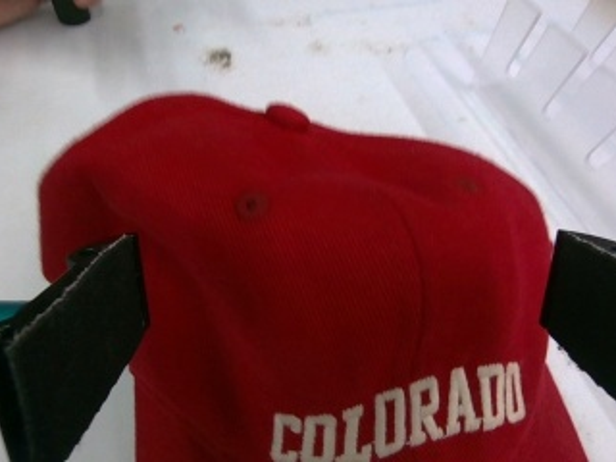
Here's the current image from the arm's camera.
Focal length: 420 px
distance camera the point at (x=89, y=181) 0.102 m
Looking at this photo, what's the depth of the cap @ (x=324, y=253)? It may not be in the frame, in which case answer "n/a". 0.087 m
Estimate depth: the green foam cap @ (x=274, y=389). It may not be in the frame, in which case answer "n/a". n/a
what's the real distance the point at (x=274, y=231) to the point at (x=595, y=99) 0.207 m
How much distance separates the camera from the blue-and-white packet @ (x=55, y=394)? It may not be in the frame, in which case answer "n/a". n/a
